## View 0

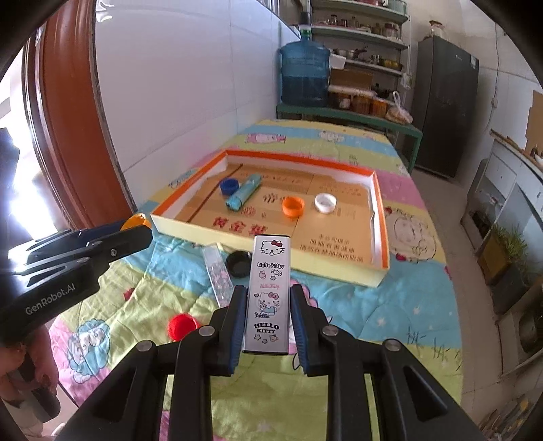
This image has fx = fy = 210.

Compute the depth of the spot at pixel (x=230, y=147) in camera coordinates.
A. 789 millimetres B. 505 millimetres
B
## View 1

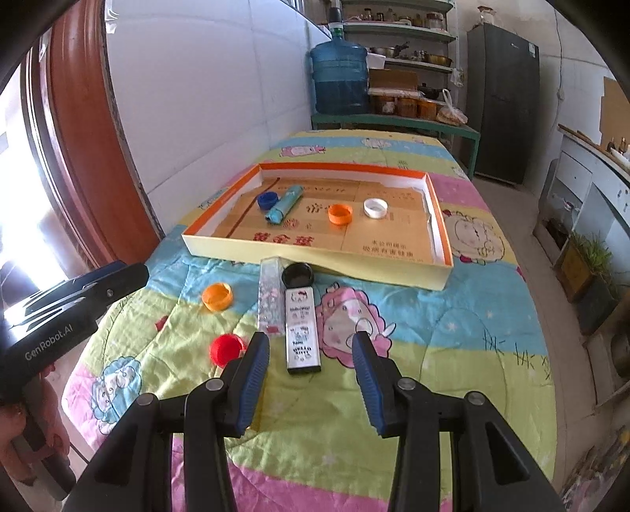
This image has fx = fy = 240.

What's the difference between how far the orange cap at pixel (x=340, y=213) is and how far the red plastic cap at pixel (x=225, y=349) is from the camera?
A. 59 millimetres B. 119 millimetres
B
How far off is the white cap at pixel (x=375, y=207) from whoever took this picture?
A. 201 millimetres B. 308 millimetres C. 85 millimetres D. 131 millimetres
B
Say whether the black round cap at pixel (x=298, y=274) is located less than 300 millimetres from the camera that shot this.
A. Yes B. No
A
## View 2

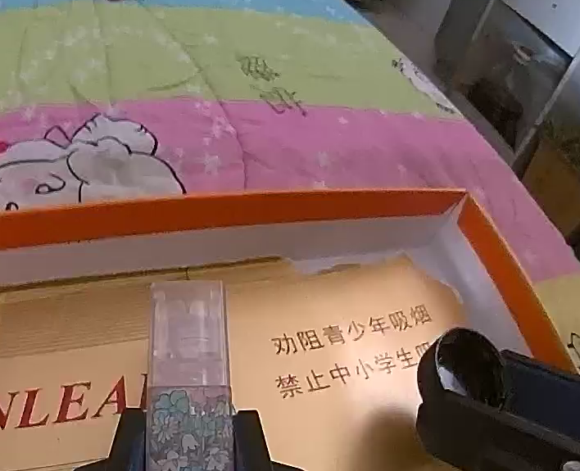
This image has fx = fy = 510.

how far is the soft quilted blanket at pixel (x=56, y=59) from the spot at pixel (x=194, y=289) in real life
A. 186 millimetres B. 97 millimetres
A
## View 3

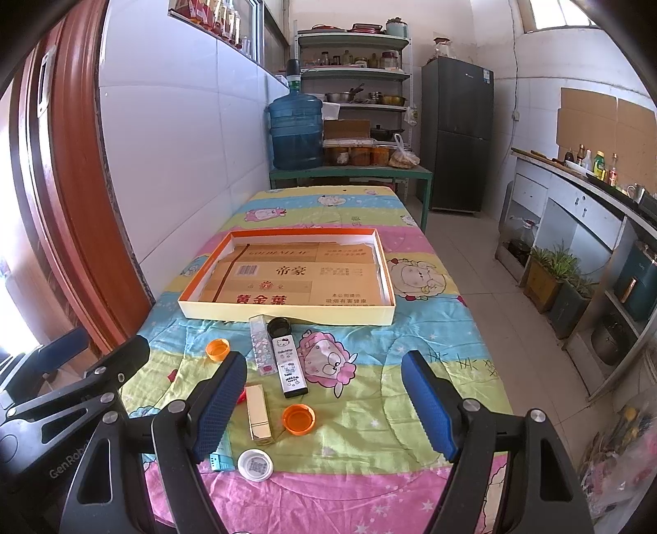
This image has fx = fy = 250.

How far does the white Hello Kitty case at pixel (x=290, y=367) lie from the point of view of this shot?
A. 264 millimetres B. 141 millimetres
A
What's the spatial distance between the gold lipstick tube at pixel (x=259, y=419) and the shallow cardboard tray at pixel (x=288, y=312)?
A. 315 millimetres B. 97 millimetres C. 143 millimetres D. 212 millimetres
C
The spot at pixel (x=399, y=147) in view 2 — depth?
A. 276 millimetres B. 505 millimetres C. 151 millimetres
A
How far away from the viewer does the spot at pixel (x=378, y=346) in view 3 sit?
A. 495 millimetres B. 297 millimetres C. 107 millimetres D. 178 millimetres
B
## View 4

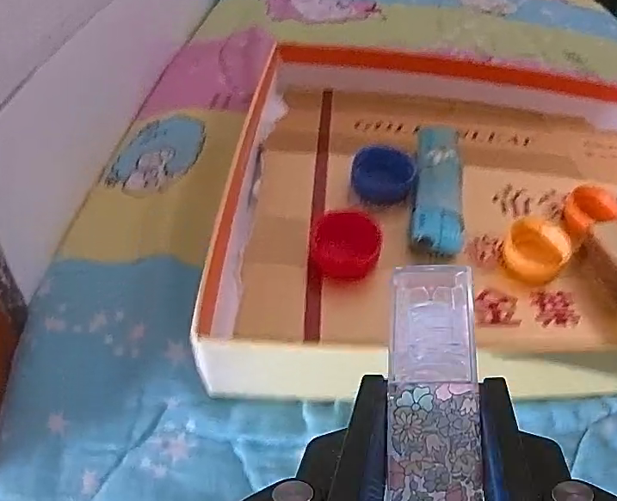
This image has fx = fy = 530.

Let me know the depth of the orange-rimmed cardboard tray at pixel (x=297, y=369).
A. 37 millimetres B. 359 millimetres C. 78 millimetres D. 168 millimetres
D
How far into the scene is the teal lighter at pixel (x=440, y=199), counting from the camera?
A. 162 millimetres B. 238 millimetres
B
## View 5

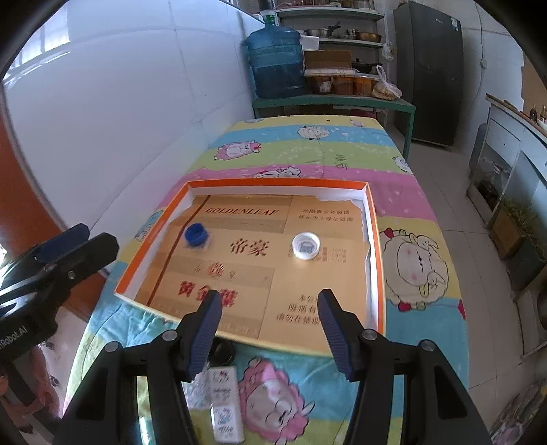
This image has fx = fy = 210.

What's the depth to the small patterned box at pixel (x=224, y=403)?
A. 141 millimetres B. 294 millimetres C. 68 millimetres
A
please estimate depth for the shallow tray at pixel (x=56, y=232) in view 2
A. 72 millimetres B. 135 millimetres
B
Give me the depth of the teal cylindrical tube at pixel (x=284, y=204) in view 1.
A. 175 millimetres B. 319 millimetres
B
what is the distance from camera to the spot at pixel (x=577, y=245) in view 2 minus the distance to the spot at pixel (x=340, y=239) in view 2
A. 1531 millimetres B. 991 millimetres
B
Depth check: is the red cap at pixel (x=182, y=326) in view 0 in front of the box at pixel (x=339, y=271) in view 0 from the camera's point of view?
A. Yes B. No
A
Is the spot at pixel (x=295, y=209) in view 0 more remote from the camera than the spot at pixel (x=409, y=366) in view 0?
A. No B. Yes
B
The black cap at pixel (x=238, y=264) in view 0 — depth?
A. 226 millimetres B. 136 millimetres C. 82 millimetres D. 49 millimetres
A
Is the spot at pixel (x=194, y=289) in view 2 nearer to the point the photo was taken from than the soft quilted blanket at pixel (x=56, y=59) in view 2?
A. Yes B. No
A
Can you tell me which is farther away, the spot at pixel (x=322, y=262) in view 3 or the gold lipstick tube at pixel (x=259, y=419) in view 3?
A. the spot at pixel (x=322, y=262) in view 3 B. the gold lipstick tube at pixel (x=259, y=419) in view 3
A
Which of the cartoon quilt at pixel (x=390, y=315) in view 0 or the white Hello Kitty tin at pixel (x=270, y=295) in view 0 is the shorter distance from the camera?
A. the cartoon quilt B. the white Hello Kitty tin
B
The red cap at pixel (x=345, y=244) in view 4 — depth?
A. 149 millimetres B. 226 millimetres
B
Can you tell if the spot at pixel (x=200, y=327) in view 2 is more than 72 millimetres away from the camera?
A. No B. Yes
B
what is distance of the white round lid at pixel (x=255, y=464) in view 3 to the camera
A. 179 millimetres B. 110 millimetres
A
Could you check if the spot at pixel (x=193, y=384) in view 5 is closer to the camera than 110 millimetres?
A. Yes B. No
B
